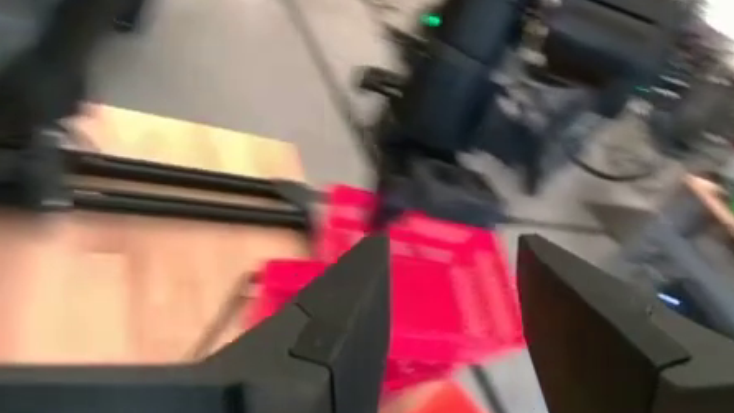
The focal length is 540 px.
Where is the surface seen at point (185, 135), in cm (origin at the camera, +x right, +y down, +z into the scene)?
(-26.4, -10.4, 78.0)

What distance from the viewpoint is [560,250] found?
0.307ft

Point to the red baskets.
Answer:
(404, 295)

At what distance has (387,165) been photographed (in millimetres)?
365

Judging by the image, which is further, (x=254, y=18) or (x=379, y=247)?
(x=254, y=18)

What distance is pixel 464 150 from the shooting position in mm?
360

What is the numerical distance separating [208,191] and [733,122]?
178.73 inches

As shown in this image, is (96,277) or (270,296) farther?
(96,277)

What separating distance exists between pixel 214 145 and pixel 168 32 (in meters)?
2.02

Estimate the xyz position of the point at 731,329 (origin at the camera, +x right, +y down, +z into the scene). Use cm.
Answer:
(192.3, 65.3, 267.2)

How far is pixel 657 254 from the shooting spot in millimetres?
3063

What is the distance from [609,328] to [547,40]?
0.911 feet

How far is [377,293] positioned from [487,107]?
28.9 centimetres

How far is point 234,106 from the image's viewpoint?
2422mm

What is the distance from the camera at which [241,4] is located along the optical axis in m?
3.16

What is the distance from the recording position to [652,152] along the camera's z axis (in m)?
4.31

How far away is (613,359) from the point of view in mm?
67
